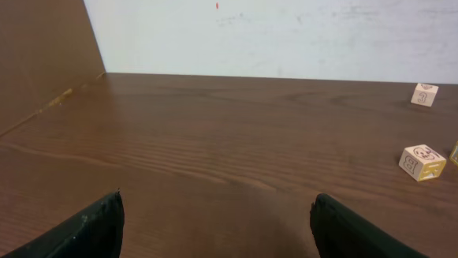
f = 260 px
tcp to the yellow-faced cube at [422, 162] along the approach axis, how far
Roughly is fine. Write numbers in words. seventeen centimetres
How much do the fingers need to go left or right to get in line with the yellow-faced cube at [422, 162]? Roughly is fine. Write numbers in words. twenty-four centimetres to the right
